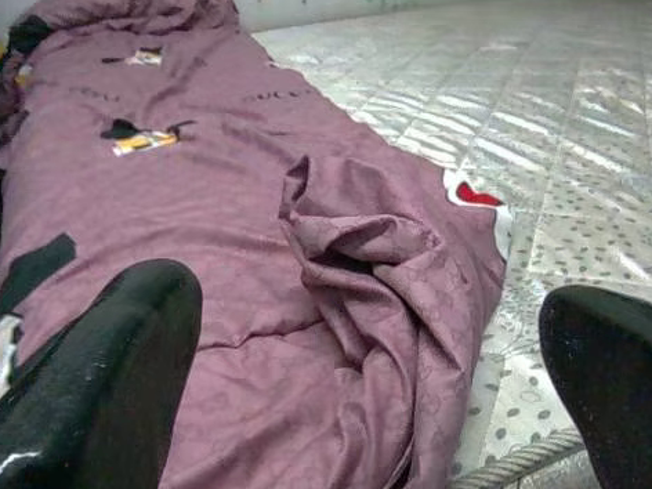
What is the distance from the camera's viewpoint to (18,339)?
0.394 meters

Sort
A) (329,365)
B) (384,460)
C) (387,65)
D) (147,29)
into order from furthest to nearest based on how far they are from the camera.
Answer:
(147,29), (387,65), (329,365), (384,460)

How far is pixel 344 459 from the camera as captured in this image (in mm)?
234

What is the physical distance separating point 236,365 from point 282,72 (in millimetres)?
718

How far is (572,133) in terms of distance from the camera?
2.231 feet

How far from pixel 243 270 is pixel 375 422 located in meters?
0.204

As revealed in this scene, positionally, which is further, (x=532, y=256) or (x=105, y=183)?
(x=105, y=183)

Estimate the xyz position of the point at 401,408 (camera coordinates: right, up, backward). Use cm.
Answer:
(3.3, -7.2, -24.5)

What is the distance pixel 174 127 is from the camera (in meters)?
0.766

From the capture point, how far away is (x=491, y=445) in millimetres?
293

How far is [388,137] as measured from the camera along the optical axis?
72.4cm

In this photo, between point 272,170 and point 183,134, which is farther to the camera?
point 183,134

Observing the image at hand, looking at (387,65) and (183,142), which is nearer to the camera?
(183,142)

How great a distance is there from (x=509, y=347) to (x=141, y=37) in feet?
3.782

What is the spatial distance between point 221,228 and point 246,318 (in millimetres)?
135

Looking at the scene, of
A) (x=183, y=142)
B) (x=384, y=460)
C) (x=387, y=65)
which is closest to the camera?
(x=384, y=460)

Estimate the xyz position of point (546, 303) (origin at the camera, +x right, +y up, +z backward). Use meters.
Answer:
(0.041, -0.011, -0.103)

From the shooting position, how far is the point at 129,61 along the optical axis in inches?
43.23

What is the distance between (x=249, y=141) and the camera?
2.283ft

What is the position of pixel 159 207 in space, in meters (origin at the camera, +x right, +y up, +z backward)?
(-0.160, 0.035, -0.543)

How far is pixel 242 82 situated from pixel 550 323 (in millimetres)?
888

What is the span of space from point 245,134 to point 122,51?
2.016 ft

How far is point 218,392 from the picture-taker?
301 millimetres
